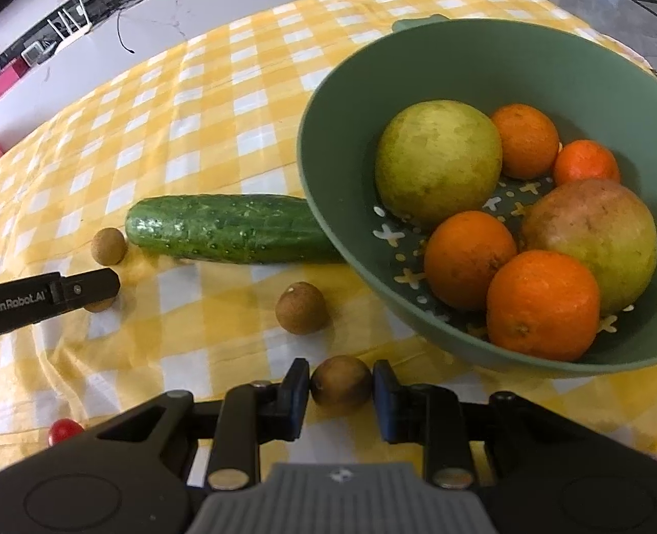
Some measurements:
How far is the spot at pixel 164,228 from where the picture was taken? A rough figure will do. Around 205 mm.
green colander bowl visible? Yes
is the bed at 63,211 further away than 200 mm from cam I can't spot any bed.
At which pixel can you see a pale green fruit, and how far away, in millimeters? 437,158, 156 mm
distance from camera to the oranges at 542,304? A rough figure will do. Estimated at 112 mm.
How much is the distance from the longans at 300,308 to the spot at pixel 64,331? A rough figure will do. I'd say 184 mm.
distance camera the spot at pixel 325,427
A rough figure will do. Close to 162 mm.
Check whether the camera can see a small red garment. No
